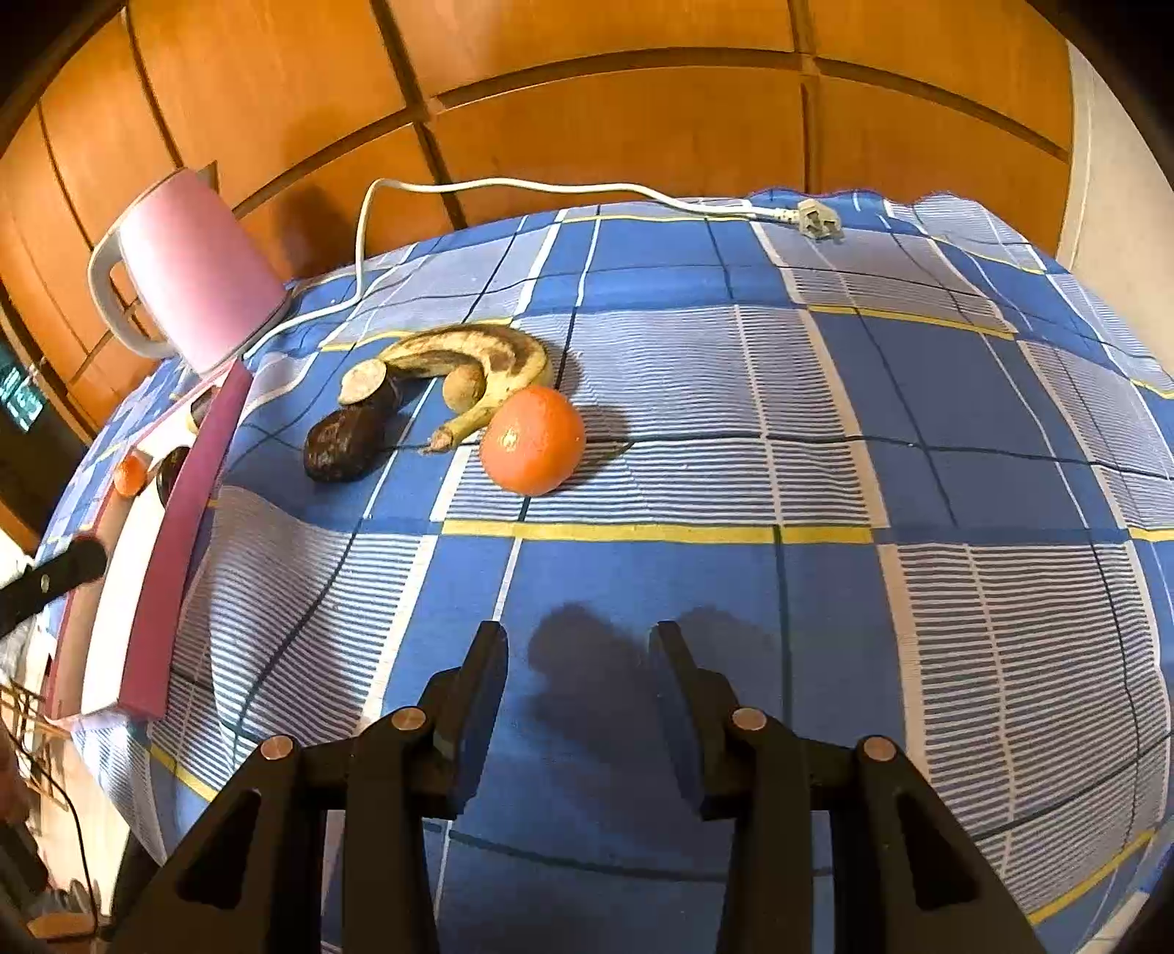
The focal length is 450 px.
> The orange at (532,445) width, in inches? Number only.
1.4
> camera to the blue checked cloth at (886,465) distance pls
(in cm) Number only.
15.1
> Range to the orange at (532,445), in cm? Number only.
15.3
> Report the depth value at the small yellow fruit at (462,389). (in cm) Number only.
20.5
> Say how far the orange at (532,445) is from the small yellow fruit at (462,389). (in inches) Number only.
2.9
